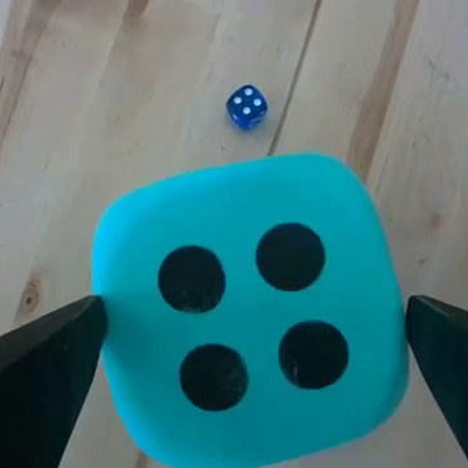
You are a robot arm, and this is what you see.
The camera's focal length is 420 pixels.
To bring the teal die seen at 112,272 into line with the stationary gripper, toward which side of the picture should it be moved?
right
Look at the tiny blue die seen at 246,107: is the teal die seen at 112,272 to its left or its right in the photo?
left
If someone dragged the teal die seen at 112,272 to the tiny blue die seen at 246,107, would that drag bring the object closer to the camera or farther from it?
farther
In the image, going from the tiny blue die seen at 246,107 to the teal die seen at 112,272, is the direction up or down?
down
